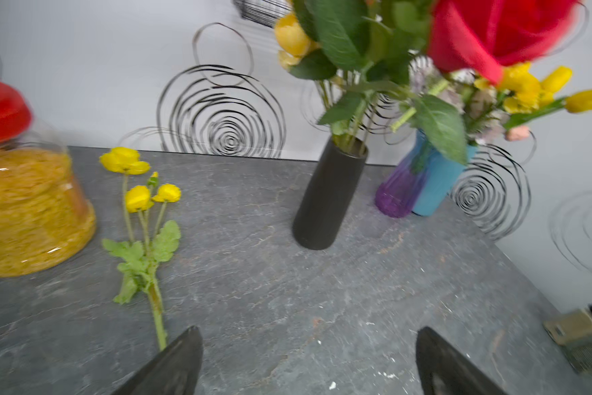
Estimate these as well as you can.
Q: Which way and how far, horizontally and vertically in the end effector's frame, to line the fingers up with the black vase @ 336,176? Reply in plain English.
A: Move 0.042 m to the right and 0.039 m down.
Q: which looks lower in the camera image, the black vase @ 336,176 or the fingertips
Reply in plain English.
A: In the camera image, the fingertips appear lower than the black vase @ 336,176.
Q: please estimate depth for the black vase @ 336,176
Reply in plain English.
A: Its depth is about 0.365 m.
